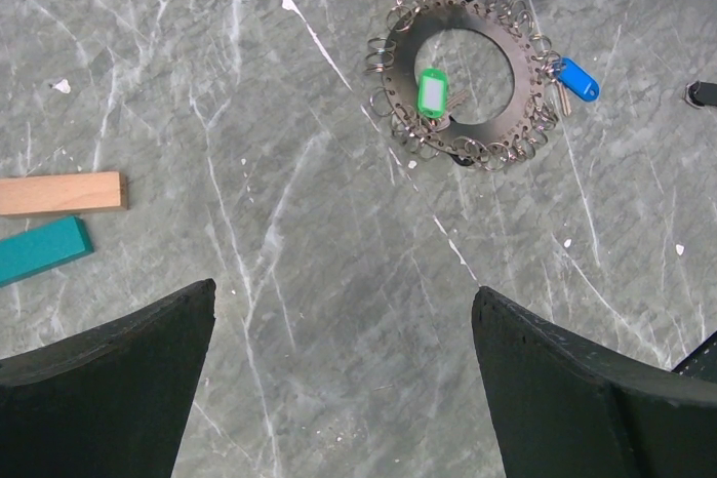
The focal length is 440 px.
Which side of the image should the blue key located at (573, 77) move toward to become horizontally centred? left
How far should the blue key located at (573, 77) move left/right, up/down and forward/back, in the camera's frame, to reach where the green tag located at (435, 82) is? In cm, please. left by 12.4, down by 1.4, back by 2.5
